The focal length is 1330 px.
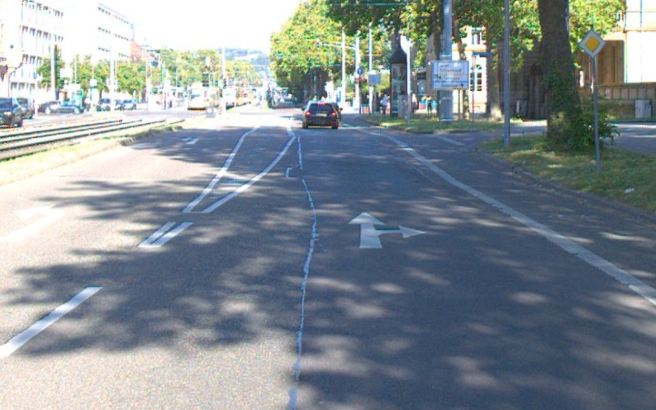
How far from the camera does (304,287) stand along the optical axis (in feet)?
37.9

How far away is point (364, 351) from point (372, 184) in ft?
58.2

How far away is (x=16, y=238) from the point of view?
1474 cm

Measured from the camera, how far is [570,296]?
11.0 meters

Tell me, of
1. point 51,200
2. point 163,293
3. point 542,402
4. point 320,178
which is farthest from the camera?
point 320,178

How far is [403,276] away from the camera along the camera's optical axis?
476 inches

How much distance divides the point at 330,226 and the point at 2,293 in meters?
6.74

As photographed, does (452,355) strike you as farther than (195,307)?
No

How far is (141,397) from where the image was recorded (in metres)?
7.12

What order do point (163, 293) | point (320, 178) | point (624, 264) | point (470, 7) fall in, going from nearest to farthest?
point (163, 293)
point (624, 264)
point (320, 178)
point (470, 7)

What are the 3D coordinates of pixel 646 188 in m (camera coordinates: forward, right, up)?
(21.93, 5.28, 0.25)

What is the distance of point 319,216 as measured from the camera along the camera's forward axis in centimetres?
1840

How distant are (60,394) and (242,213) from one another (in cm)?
1154

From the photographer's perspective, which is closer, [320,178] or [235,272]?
[235,272]

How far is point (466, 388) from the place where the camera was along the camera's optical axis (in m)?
7.38

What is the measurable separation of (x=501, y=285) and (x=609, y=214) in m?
8.99

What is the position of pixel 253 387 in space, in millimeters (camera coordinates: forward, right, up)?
(7423, -407, -946)

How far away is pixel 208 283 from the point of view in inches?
451

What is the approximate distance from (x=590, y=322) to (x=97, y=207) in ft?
35.5

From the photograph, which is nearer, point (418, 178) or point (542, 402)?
point (542, 402)

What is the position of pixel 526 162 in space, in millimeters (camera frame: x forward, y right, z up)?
(32230, 4830, 980)

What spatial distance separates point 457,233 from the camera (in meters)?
16.4

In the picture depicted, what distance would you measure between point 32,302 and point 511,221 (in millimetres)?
9463
